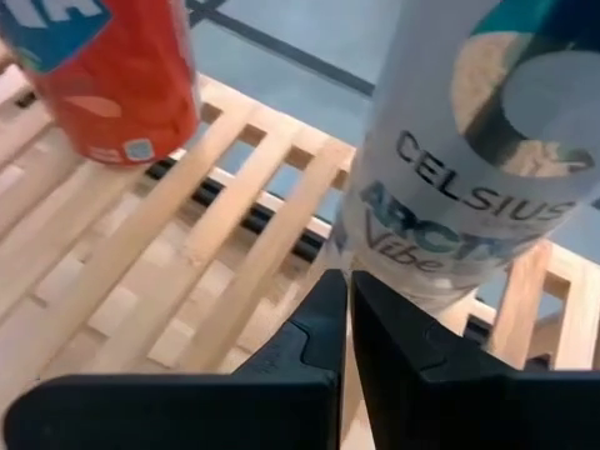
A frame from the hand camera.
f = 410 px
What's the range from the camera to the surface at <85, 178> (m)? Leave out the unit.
0.192

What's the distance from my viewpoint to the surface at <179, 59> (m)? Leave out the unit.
0.159

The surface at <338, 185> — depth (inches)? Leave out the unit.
7.9

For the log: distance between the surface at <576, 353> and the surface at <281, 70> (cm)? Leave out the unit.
164.3

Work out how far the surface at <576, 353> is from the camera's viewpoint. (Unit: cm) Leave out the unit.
16.8

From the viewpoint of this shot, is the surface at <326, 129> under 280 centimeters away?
yes

